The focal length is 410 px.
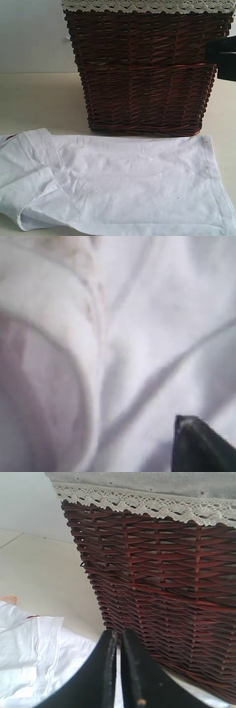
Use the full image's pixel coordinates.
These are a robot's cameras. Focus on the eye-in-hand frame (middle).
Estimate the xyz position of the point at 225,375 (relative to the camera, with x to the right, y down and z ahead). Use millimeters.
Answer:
(42, 8, 167)

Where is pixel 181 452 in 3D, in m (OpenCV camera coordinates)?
(0.016, 0.026, 0.113)

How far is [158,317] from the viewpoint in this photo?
0.155 metres

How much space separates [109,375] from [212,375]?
0.141ft

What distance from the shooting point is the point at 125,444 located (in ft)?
0.499

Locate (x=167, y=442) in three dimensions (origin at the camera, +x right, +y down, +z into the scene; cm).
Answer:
(1.8, 3.3, 15.9)

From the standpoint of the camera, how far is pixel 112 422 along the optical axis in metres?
0.150

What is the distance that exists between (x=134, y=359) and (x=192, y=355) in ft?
0.080

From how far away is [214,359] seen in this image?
165 millimetres

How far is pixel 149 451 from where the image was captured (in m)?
0.156

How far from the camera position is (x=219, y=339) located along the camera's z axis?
0.166 m

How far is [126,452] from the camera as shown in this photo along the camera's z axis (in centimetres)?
15.3

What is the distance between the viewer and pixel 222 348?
0.166 meters

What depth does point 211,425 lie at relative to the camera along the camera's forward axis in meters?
0.164
